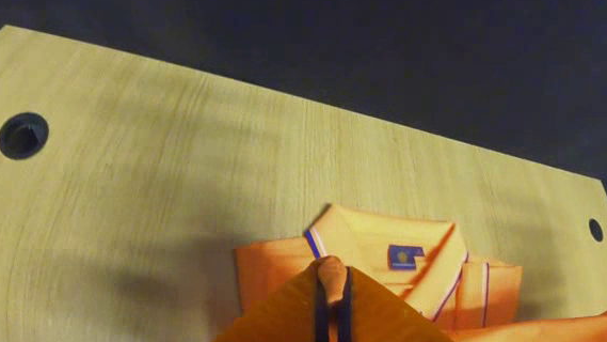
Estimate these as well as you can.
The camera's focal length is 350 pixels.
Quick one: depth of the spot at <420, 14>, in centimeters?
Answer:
25.2
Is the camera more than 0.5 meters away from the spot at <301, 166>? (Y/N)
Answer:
N
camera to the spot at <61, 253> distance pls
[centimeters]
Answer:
21.9
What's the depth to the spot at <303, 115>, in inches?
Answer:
15.2
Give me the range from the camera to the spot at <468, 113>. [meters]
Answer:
0.386
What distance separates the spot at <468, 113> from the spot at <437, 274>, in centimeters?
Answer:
22.5
